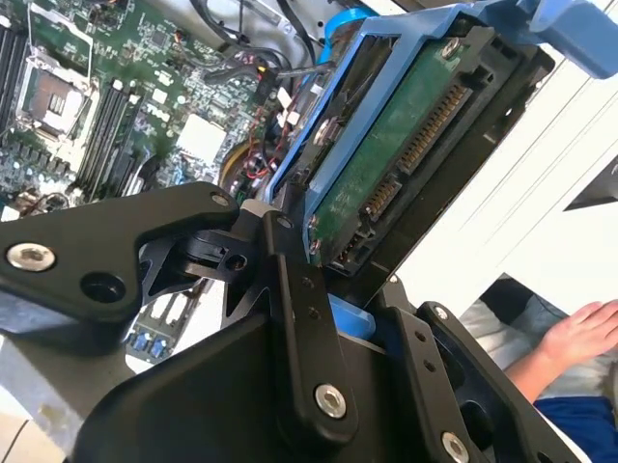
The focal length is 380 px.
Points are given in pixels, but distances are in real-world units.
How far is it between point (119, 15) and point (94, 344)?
44.2cm

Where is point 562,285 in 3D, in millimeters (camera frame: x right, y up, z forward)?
(487, -98, 727)

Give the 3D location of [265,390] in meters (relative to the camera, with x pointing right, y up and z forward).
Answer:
(-0.008, -0.027, 0.067)

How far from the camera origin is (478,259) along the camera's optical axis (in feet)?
1.825

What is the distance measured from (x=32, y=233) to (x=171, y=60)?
0.403m

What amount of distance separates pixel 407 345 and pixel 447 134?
52mm

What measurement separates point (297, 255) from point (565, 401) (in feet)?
3.547

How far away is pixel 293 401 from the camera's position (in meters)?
0.060

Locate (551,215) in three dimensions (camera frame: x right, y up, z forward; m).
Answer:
(0.338, 0.027, 0.527)

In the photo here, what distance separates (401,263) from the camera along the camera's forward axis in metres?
0.107

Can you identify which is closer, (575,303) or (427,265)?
(427,265)

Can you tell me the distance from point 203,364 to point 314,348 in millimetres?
20

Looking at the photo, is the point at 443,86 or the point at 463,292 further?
the point at 463,292

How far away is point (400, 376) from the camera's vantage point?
0.273 feet

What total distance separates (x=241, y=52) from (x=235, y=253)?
365mm

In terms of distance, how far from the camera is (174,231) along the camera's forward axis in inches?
3.40

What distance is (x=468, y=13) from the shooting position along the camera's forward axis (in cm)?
9.3

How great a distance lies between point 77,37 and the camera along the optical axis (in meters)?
0.399

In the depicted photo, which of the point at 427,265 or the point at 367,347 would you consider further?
the point at 427,265

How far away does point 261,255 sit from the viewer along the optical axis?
0.101 m

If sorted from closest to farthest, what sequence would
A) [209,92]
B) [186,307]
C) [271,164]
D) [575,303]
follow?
1. [271,164]
2. [209,92]
3. [186,307]
4. [575,303]

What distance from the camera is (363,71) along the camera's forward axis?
0.141 metres

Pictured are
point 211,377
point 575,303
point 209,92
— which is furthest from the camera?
point 575,303
